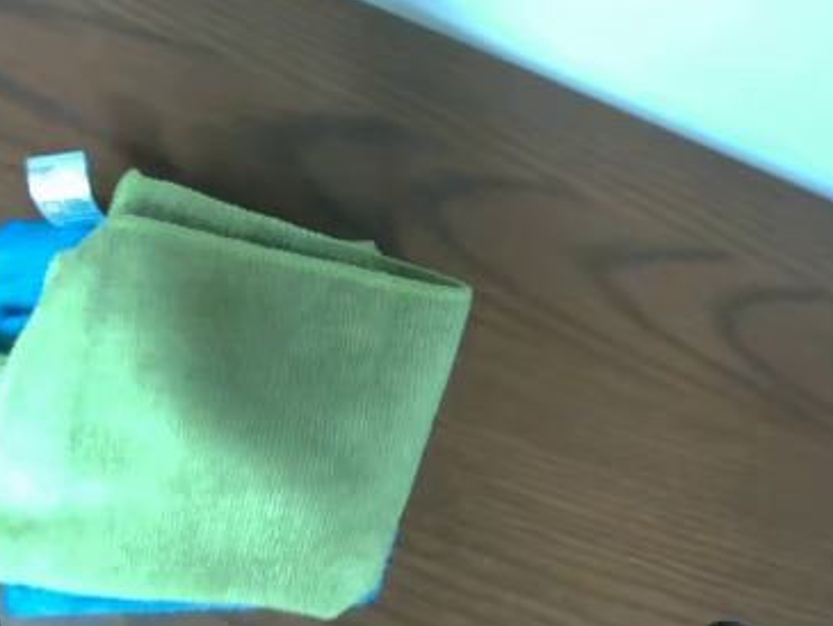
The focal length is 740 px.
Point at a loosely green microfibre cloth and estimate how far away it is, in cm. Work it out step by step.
Pixel: (192, 426)
Endpoints: (125, 598), (244, 211)
Size in the image = sqrt((244 - 125)^2 + (598 - 211)^2) = 405 px
Physical size: about 14.0 cm
Depth = focal length * physical size / size in the image = 740 * 14.0 / 405 = 25.6 cm
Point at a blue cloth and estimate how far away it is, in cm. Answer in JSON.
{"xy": [10, 263], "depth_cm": 26.4}
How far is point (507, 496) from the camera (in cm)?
40.2
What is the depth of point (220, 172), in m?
0.383
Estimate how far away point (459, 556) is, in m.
0.391
